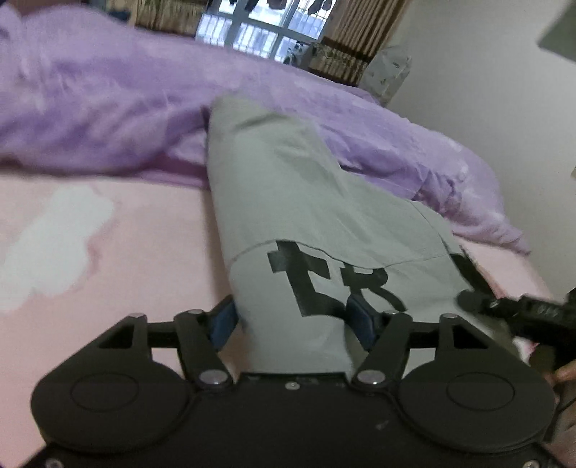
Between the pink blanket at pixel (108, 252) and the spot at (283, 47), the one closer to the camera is the pink blanket at pixel (108, 252).
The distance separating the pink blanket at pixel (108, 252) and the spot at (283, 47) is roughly 336.4 centimetres.
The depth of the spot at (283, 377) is 5.9 centimetres.
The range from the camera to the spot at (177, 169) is 25.1 centimetres.
